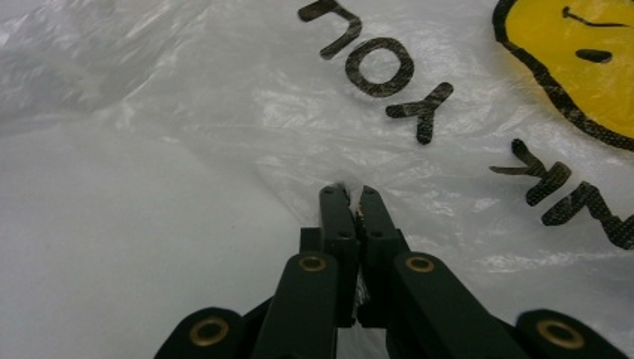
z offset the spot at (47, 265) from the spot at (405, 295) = 2.2 in.
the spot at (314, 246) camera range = 3.4 in.
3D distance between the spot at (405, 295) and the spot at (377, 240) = 0.7 in.
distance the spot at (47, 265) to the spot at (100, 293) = 1.0 in.
